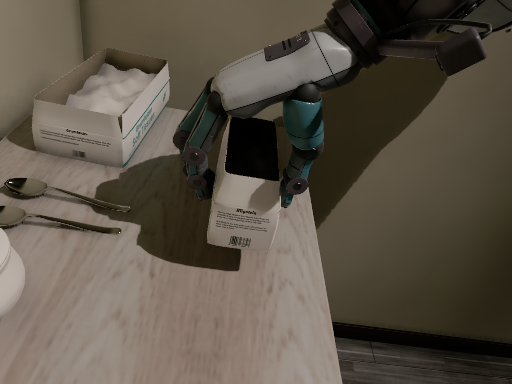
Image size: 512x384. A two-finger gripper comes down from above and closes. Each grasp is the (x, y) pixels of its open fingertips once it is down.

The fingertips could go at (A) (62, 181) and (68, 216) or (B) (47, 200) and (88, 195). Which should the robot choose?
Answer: A

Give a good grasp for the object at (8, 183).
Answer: [[47, 210], [68, 183]]

